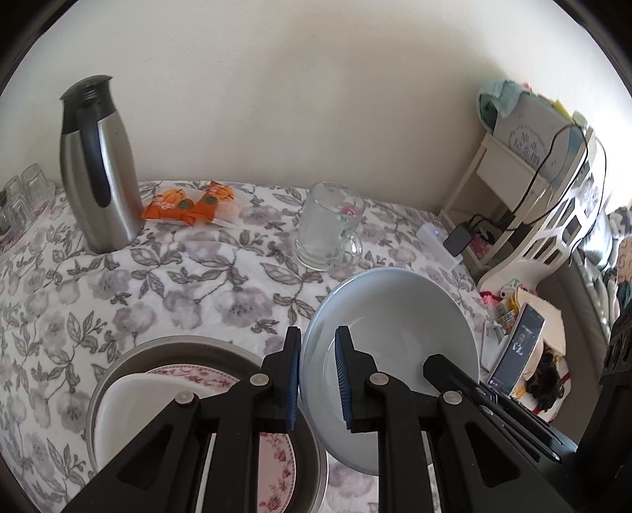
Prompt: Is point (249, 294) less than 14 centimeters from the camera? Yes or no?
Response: No.

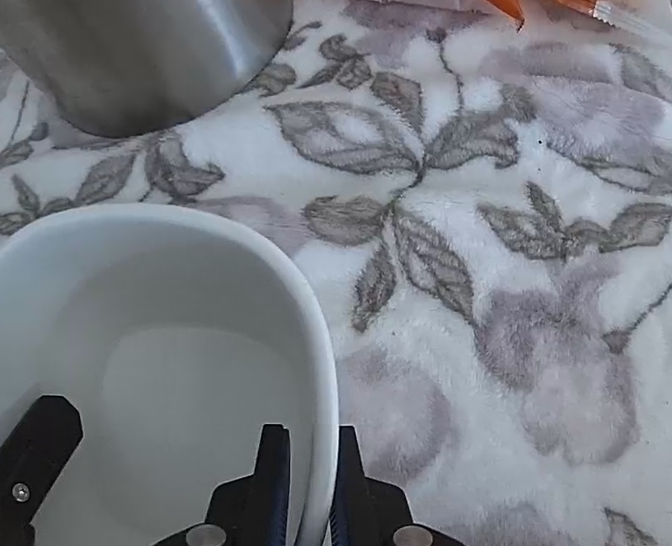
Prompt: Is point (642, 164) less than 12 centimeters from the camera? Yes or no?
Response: No.

